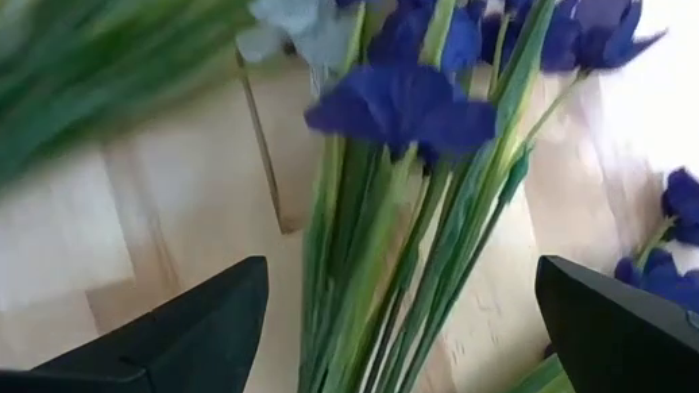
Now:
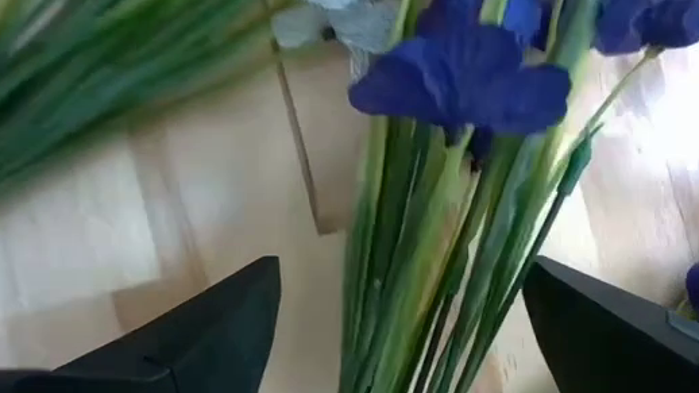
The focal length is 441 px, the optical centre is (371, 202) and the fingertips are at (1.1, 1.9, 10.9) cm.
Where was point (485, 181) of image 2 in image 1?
[435, 184]
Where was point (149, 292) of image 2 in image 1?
[121, 290]
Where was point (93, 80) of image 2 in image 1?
[67, 93]
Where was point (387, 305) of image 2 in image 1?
[342, 301]
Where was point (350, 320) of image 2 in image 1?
[308, 316]
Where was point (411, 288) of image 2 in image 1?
[363, 285]
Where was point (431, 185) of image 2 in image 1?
[378, 193]
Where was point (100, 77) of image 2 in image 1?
[73, 90]
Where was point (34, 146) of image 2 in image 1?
[9, 155]
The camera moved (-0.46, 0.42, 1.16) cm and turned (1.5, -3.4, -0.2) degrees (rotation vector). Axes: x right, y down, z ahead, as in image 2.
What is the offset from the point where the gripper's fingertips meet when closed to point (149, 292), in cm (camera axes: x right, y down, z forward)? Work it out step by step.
Same point in image 1: (121, 290)
Lens distortion: small
With the camera's turn undone = (121, 290) rotated by (-1.5, 3.4, 0.2) degrees = (153, 298)
Disparity in y = 298 - 292 = 6 px, too small to triangulate
Estimated depth ≈ 11.9 cm
Right of the camera = (x - centre x) * depth / focal length = (149 - 371) * 11.9 / 441 = -6.0 cm
Down from the camera = (y - centre y) * depth / focal length = (292 - 202) * 11.9 / 441 = 2.4 cm
Offset = (right, down, depth) - fingertips = (-6.0, 2.4, 11.9) - (1.1, 1.9, 10.9) = (-7.1, 0.5, 1.0) cm
Is that point where the fingertips would close? no
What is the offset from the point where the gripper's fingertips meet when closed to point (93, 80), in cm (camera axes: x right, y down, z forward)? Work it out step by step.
Same point in image 1: (67, 93)
Lens distortion: small
With the camera's turn undone = (67, 93) rotated by (-1.5, 3.4, 0.2) degrees = (106, 108)
Disparity in y = 108 - 80 = 28 px
Pixels from centre = 108 - 202 = -94 px
Depth = (focal length * move down - pixels from centre * move ahead) / disparity = (441 * 0.42 - (-94) * 1.16) / 28 = (185.22 - (-109.04)) / 28 = 294.26 / 28 = 10.5 cm
Right of the camera = (x - centre x) * depth / focal length = (93 - 371) * 10.5 / 441 = -6.6 cm
Down from the camera = (y - centre y) * depth / focal length = (80 - 202) * 10.5 / 441 = -2.9 cm
Offset = (right, down, depth) - fingertips = (-6.6, -2.9, 10.5) - (1.1, 1.9, 10.9) = (-7.7, -4.8, -0.4) cm
Is that point where the fingertips would close? no
